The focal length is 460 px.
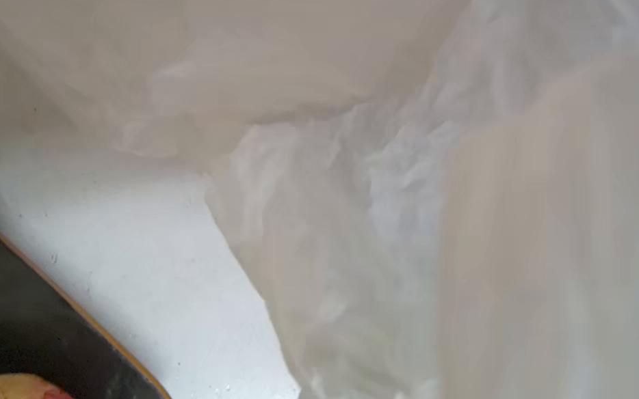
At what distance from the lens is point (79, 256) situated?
0.24m

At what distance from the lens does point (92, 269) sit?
0.24 metres

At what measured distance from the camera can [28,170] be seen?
0.23m

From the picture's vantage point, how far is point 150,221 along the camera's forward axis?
0.26 meters

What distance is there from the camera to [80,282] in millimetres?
240

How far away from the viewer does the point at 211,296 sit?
10.81 inches

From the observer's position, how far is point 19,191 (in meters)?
0.23

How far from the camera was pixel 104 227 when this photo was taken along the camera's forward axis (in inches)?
9.78
